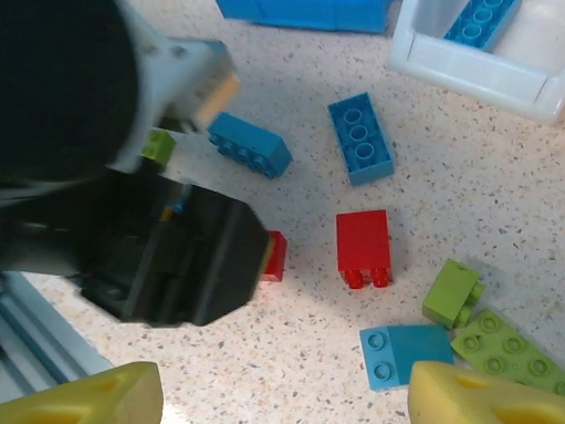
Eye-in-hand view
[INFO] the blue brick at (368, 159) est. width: 3.1 centimetres.
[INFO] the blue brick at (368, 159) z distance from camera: 30.1 centimetres.
